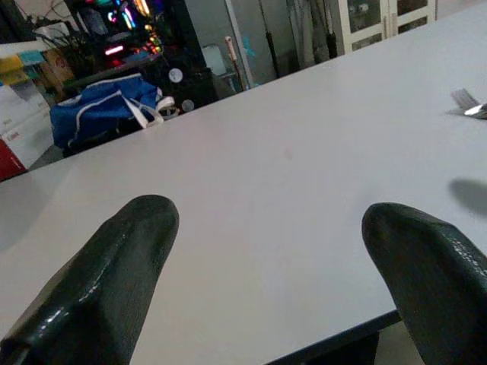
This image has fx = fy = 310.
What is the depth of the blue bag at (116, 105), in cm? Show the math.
Physical size ~ 30.9 cm
Endpoints: (52, 123), (161, 94)
Size in pixels = sqrt((161 - 52)**2 + (123 - 94)**2) = 113 px
Distance = focal length * physical size / size in pixels = 310 * 30.9 / 113 = 84.8 cm
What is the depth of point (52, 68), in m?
1.062
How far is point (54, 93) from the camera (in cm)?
108.3
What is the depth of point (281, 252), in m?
0.283
